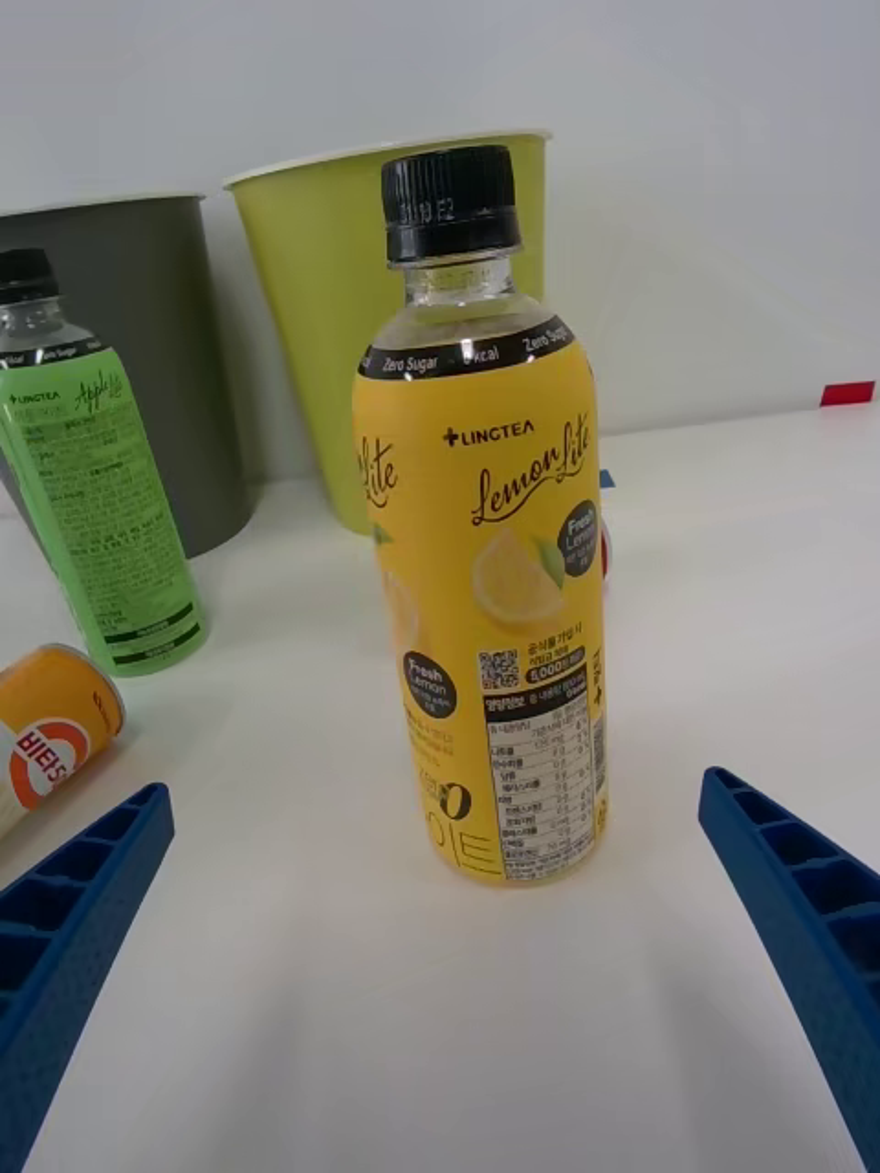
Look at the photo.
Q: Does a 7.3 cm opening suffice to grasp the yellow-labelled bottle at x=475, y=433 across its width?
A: yes
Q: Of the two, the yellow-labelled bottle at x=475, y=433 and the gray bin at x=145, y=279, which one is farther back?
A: the gray bin
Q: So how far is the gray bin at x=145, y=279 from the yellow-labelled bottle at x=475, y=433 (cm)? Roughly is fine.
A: about 36 cm
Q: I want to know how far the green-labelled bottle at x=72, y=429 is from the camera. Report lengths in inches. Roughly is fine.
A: about 13 in
